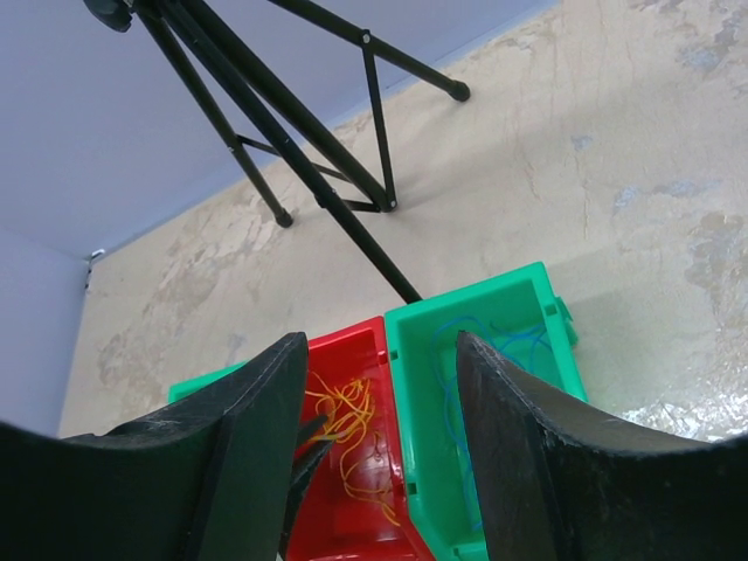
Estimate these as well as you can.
Q: how far are the fingertips from the glossy green plastic bin near x=512, y=309? Answer: 20.6cm in a straight line.
How far laterally do the gripper fingers have to travel to be aligned with the red plastic bin near x=339, y=526? Answer: Just about 3.5cm to the left.
Estimate how much forward motion is left before the fingertips draw even with the red plastic bin near x=339, y=526. Answer: 1.0cm ahead.
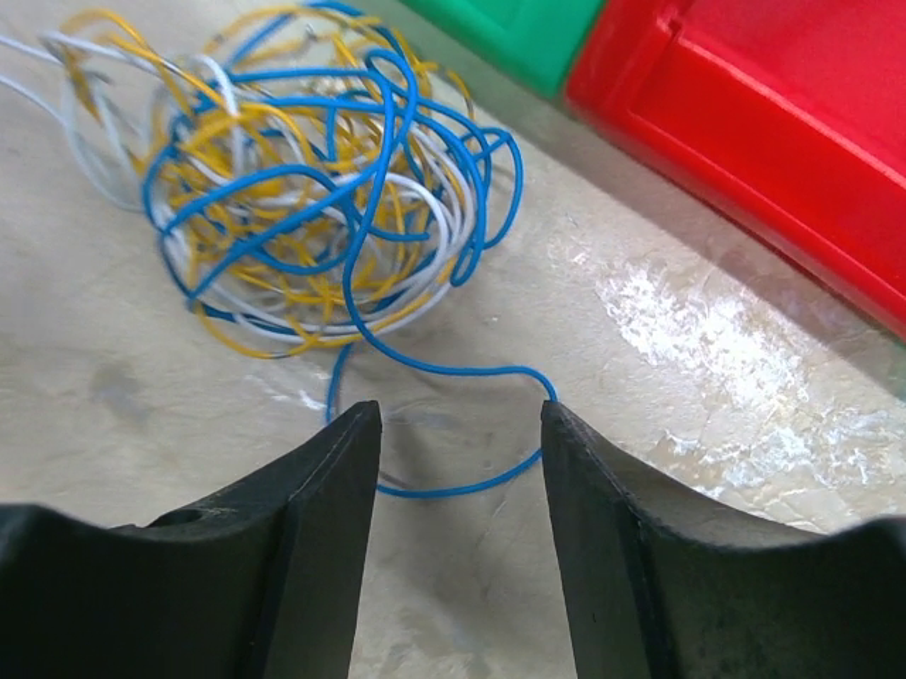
Q: how far are the fingertips from the glossy green plastic bin near x=530, y=38? Answer: 9.2cm in a straight line.
How far laterally do the gripper fingers have to travel to be aligned with the red plastic bin near x=766, y=105? Answer: Just about 6.3cm to the right.
Estimate how much forward motion is left before the fingertips draw even with the red plastic bin near x=766, y=105. Answer: 2.8cm ahead.
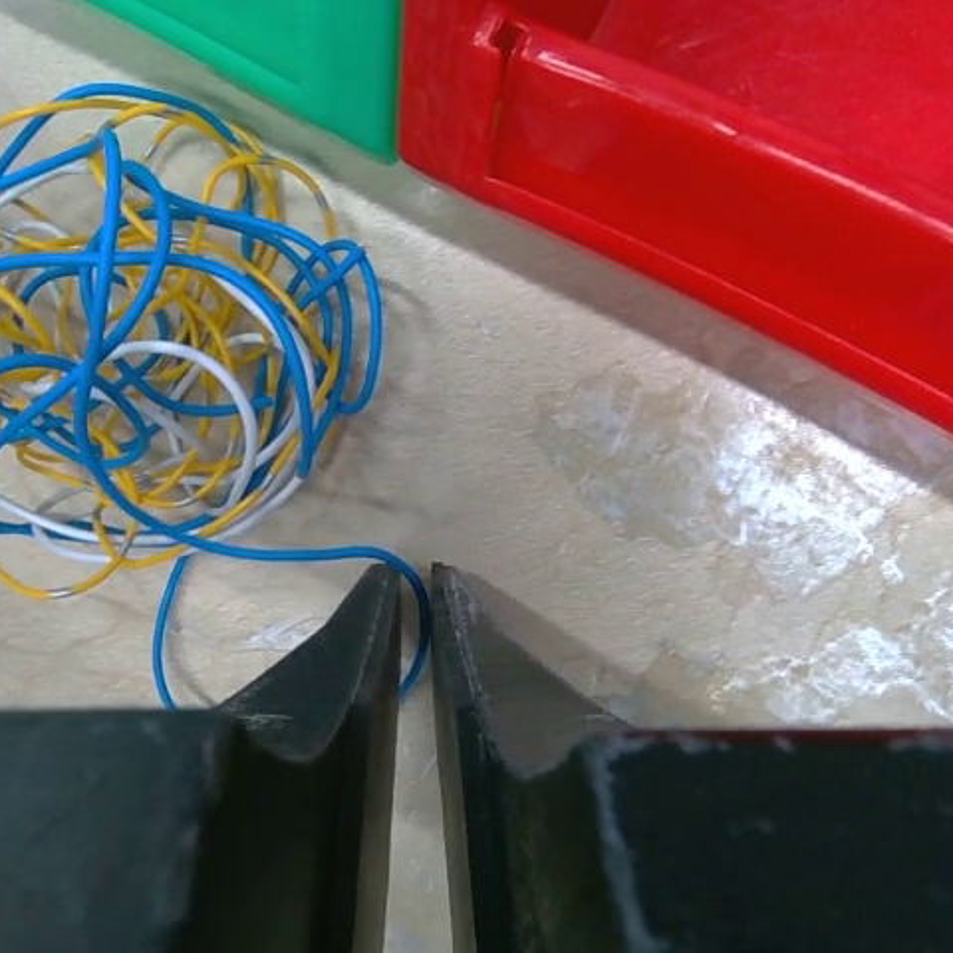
Q: how far are the fingertips from the glossy red plastic bin near x=816, y=167? Answer: 9.4cm in a straight line.
How far laterally do the gripper fingers have to travel to be aligned with the glossy green plastic bin near x=322, y=58? Answer: Just about 1.3cm to the left.
Estimate how much forward motion is left before the fingertips draw even with the glossy green plastic bin near x=322, y=58. Answer: 3.7cm ahead.
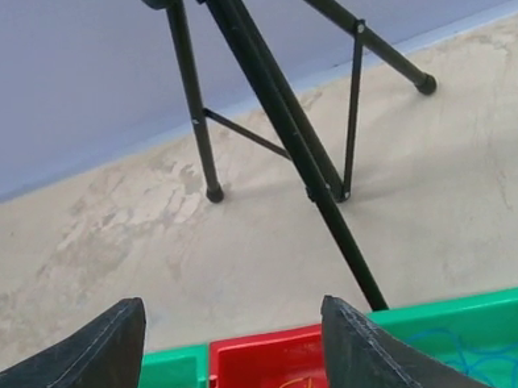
Q: how far are the fingertips from the glossy green plastic bin near x=178, y=370? Answer: 31.5cm in a straight line.
How far laterally do the gripper fingers have to travel to be aligned with the red plastic bin near x=252, y=364? Answer: Just about 1.6cm to the right.
Estimate how much forward motion is left before the fingertips draw even with the red plastic bin near x=252, y=364. Answer: 11.9cm ahead.
